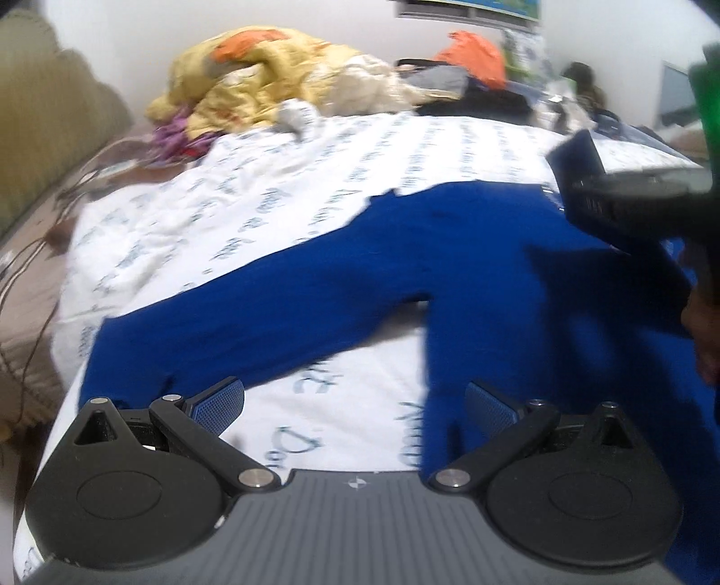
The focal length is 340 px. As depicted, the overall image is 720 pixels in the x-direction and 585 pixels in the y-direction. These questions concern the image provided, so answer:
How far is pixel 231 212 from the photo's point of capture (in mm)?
335

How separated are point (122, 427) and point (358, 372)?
138 millimetres

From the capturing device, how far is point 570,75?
177.1 centimetres

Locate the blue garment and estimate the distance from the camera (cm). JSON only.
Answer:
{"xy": [405, 270], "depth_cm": 21.8}

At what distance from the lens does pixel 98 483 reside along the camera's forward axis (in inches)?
1.78

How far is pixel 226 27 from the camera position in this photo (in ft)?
4.394

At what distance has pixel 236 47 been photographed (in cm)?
58.1

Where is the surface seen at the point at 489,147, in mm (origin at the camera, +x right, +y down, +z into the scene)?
(212, -244, 464)

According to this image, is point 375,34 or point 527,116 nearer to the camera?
point 527,116

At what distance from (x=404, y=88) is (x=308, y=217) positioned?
0.527 metres

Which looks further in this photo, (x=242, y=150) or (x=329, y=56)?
(x=329, y=56)

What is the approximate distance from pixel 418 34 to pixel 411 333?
224.5 cm

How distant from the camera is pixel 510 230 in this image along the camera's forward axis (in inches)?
10.91

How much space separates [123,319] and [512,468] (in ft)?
0.869

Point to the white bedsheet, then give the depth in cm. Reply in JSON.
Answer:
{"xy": [279, 180], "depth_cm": 38.5}

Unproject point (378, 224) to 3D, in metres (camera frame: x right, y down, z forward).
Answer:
(0.019, -0.063, 0.271)

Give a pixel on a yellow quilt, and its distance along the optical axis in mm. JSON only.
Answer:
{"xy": [261, 77], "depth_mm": 631}

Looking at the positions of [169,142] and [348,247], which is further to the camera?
[169,142]

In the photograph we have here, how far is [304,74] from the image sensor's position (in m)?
0.658

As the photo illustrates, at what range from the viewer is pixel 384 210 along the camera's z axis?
0.286 m
